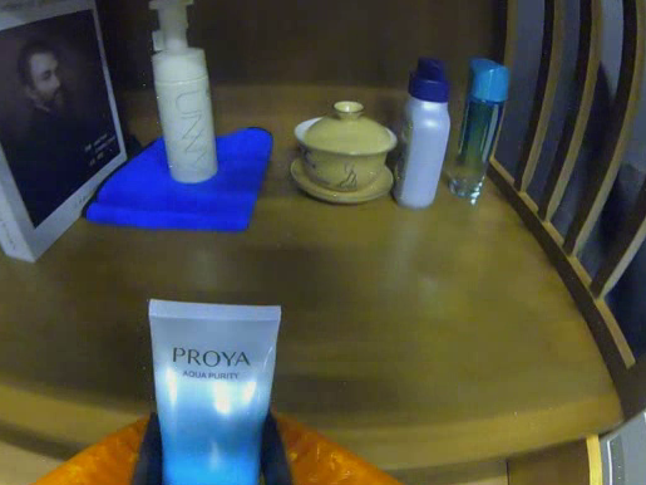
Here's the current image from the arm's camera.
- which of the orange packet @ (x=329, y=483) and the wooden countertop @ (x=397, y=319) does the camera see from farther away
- The wooden countertop is more distant.
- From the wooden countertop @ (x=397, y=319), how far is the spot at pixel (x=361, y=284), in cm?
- Best guess: 3.6 cm.
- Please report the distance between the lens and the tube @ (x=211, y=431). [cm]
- Somewhere near 11.4 cm.
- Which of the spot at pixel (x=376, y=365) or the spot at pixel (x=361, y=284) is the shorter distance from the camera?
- The spot at pixel (x=376, y=365), it seems.
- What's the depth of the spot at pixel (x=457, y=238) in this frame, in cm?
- Its depth is about 30.6 cm.
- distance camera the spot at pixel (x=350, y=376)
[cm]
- It's about 20.3 cm away.
